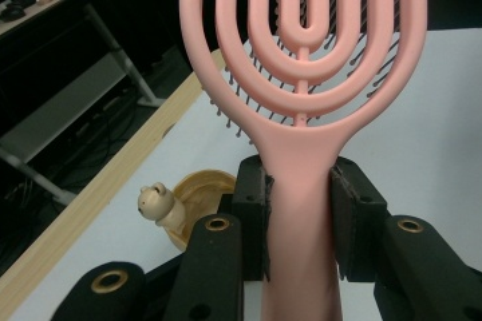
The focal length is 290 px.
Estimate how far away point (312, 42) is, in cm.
8.4
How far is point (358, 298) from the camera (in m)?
0.225
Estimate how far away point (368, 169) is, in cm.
30.1
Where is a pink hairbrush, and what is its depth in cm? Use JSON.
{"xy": [299, 149], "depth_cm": 8.1}
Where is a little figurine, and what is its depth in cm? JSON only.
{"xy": [161, 207], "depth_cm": 21.4}
